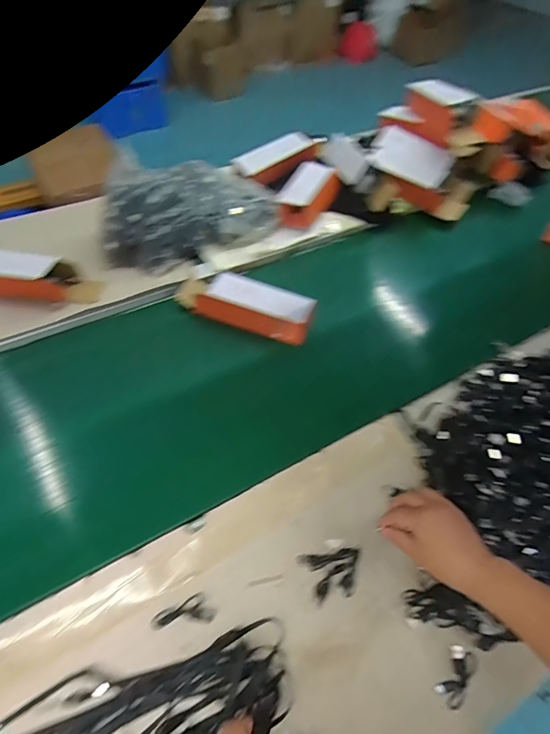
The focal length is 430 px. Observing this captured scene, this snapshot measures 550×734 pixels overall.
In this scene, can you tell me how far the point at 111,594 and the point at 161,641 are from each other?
0.077 m

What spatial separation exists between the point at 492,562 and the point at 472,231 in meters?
0.870

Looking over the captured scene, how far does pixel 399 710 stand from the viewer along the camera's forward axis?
44.7 centimetres

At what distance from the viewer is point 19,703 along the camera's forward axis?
0.432m

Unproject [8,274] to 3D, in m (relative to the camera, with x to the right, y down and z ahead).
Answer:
(-0.437, -0.151, 0.697)

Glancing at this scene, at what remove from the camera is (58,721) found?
0.418 m

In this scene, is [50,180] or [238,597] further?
[50,180]

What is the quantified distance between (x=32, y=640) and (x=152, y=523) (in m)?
0.601

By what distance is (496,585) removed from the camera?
402 millimetres

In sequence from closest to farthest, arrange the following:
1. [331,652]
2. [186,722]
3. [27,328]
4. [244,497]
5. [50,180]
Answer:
[186,722]
[331,652]
[244,497]
[27,328]
[50,180]

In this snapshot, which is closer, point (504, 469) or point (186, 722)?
point (186, 722)

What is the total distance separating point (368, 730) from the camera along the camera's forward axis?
0.438 m

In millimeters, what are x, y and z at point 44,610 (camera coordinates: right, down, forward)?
(-259, 274, 479)

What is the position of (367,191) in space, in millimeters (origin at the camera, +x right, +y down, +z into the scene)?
(196, -373, 903)

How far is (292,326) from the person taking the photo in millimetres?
708

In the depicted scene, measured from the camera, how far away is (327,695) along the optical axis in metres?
0.453

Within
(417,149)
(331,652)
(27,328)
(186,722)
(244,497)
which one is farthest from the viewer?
(417,149)

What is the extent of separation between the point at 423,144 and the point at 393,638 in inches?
37.26

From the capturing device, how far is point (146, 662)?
0.457m

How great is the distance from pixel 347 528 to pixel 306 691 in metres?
0.182

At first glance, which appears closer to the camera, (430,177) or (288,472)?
(288,472)

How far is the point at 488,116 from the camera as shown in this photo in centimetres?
100.8

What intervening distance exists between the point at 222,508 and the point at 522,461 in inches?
16.40
